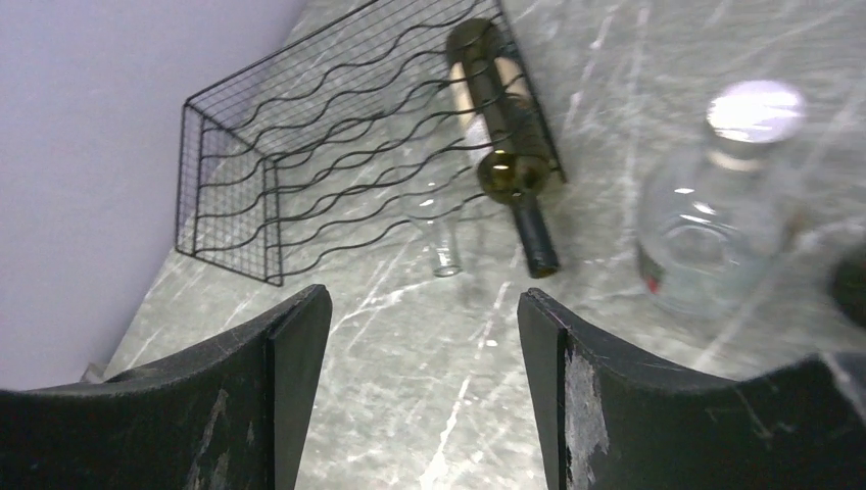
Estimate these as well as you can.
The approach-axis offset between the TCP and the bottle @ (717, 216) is 97 millimeters.
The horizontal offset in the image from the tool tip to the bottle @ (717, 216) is 167 millimeters to the right.
